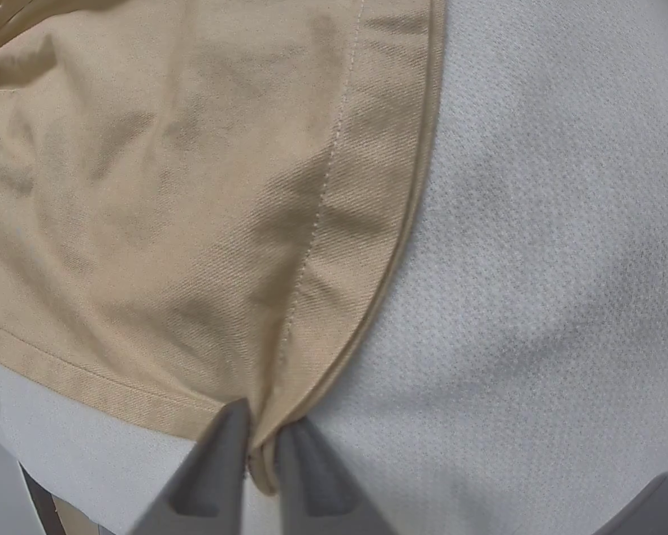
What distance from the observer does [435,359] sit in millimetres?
75

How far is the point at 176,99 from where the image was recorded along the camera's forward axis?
78 millimetres

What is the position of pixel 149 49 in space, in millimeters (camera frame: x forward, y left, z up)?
(88, 73, 93)

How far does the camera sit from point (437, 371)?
7.5cm

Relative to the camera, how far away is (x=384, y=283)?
0.243 ft

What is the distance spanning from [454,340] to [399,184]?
0.133ft

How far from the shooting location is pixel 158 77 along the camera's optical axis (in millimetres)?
86

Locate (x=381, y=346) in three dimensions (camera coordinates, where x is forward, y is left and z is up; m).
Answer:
(0.077, -0.013, -0.020)

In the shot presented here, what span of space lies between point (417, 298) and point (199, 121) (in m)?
0.081

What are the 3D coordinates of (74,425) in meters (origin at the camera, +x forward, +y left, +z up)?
(0.096, 0.119, -0.081)

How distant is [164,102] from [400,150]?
0.081 metres

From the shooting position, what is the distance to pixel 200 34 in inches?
3.00

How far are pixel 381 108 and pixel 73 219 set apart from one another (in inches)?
4.66

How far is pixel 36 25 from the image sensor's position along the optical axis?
8.2 cm

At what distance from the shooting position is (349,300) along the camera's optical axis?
7.4cm

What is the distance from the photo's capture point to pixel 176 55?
0.082 m

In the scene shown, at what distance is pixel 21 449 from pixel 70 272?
0.164m

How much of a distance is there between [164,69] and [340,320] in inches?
4.40
